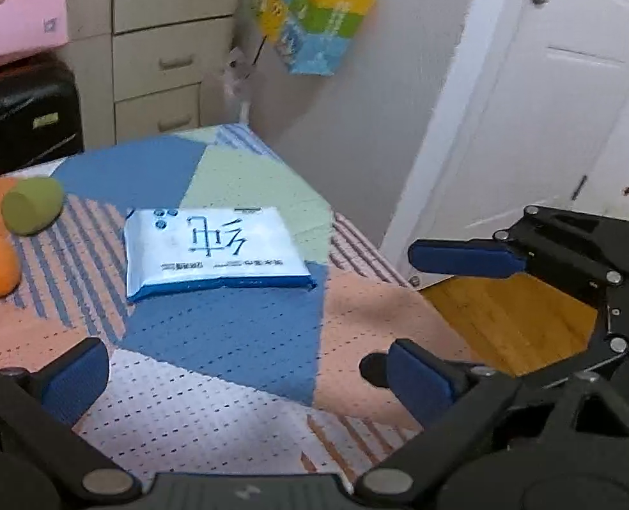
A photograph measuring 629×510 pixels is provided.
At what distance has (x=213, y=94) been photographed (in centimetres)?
118.1

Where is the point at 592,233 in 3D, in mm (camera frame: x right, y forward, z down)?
(138, 206, -9)

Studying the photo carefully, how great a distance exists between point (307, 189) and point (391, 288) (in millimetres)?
126

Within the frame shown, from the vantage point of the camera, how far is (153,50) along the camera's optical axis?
1.026 meters

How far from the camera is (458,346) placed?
1.105 feet

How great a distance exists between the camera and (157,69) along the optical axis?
107.0 centimetres

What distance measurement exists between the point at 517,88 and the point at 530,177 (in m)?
0.376

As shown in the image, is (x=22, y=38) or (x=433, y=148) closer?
(x=22, y=38)

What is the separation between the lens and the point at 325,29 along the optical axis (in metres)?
0.785

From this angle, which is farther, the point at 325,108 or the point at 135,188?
the point at 325,108

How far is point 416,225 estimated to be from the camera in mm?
1016

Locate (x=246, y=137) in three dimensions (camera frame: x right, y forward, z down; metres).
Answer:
(-0.067, 0.465, -0.118)

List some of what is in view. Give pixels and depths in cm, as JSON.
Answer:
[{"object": "desk", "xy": [214, 343], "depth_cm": 28.7}]

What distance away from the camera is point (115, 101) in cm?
104.8

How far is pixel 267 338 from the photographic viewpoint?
11.80 inches

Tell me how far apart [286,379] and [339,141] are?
785mm

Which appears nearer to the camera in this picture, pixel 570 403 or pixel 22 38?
pixel 570 403

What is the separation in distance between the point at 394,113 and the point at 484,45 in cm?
21.5
